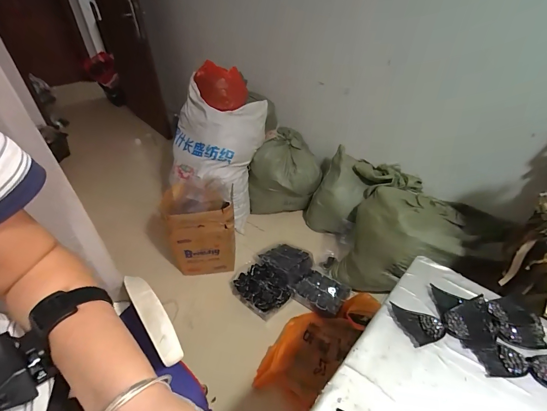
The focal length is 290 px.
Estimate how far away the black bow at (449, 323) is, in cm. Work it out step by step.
Edge pixels: (398, 326), (490, 317)
True size ≈ 20.5 cm
Apparent size = sqrt((490 - 398)^2 + (326 - 317)^2) = 92 px
Distance = focal length * true size / apparent size = 290 * 20.5 / 92 = 64.6 cm
